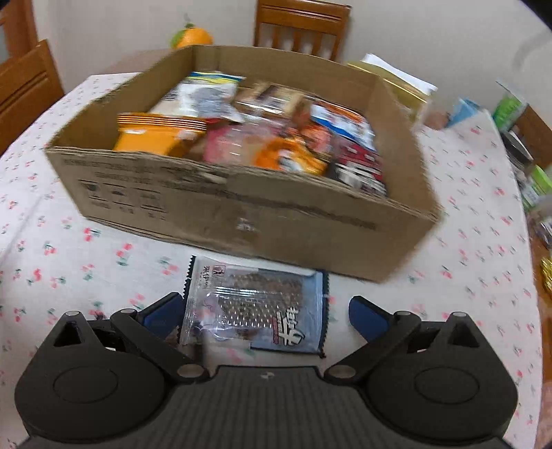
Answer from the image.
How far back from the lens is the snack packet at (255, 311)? 13.6 cm
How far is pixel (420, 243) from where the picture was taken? 12.7 cm
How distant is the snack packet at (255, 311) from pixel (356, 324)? 5.5 cm
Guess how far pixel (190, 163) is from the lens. 11.4 cm
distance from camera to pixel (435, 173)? 26.3 cm
